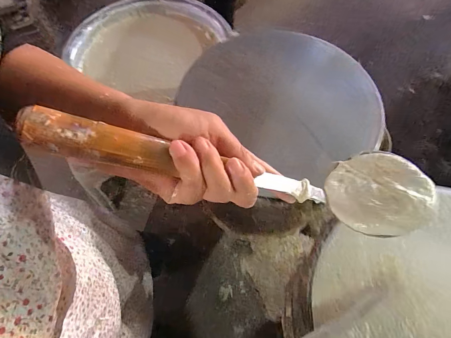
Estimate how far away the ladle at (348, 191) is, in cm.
25.4
